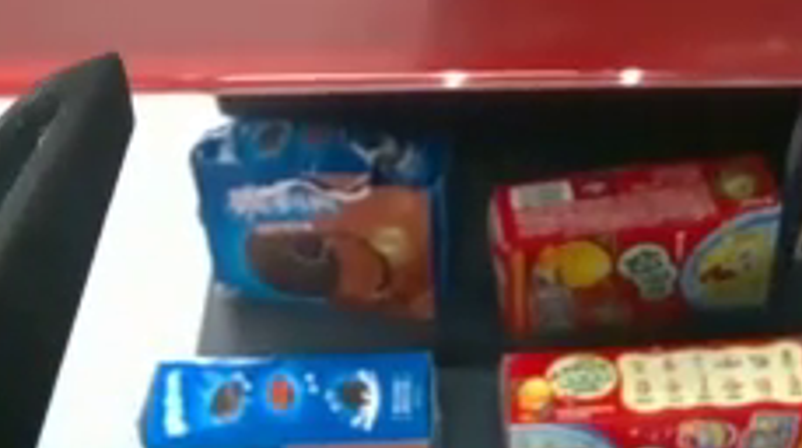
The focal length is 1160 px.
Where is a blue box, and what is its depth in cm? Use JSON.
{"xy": [285, 439], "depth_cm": 48.1}
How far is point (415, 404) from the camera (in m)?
0.49
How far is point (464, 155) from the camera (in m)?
0.57
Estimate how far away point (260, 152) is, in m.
0.54
